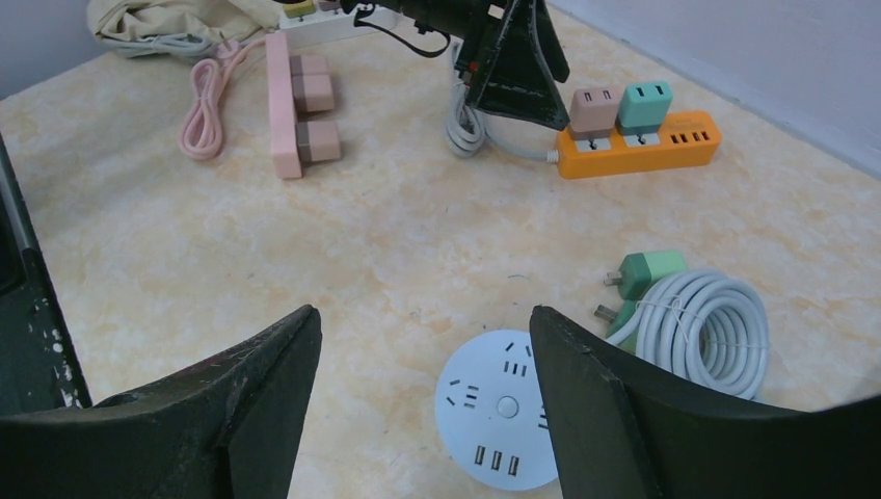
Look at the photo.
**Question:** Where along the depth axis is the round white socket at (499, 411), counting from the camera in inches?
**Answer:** 12.3in

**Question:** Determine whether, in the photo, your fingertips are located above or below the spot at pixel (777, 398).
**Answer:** above

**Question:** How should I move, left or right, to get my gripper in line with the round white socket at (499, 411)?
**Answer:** right

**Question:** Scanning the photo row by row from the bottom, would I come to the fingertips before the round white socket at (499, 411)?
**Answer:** no

